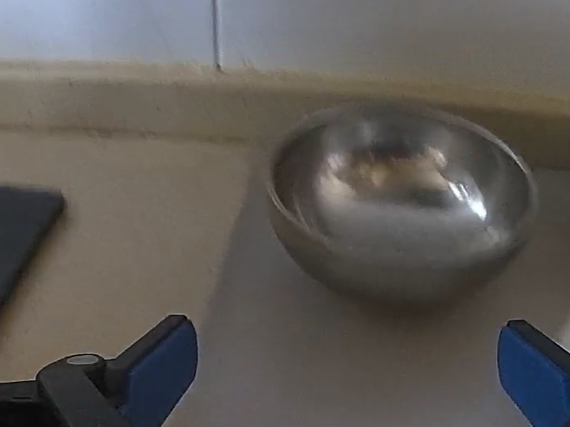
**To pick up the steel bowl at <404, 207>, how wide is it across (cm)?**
Approximately 11.1 cm

